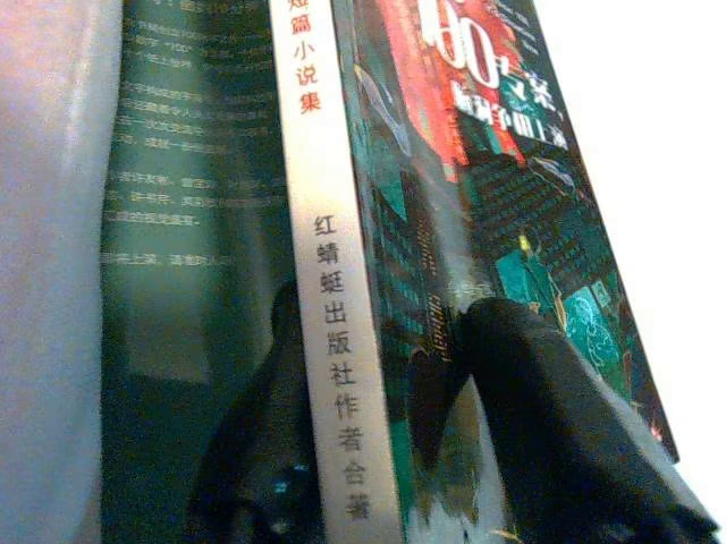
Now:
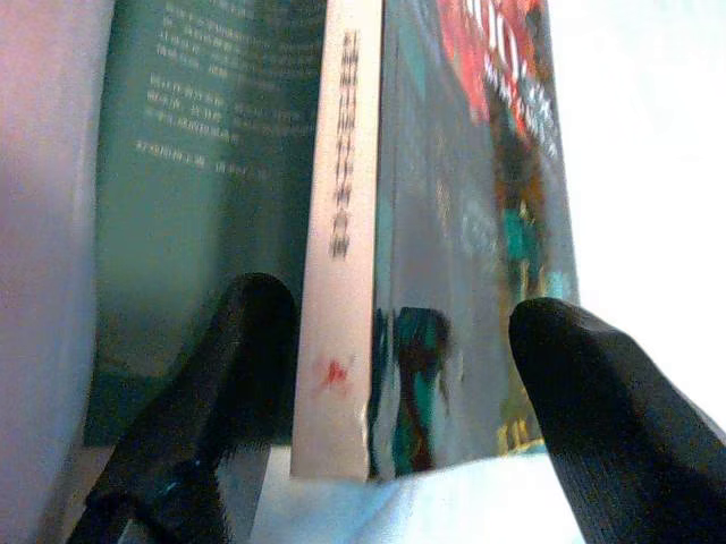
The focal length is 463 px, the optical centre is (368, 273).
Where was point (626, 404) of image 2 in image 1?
on the gripper
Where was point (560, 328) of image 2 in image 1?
on the gripper
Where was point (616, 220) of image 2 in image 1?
[700, 310]
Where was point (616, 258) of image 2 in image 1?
[706, 360]
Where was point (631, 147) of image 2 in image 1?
[705, 212]
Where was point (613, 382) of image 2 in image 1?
on the gripper
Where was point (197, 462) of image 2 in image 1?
on the gripper
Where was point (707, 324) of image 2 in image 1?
out of view
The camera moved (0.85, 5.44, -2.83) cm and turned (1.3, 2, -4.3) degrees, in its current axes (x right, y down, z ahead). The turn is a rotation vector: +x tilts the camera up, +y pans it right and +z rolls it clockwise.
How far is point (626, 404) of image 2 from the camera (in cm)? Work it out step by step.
In image 1: it moves with the camera, so can't triangulate
Depth ≈ 6.3 cm
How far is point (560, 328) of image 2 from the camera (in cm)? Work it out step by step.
In image 1: it moves with the camera, so can't triangulate
Depth ≈ 8.3 cm
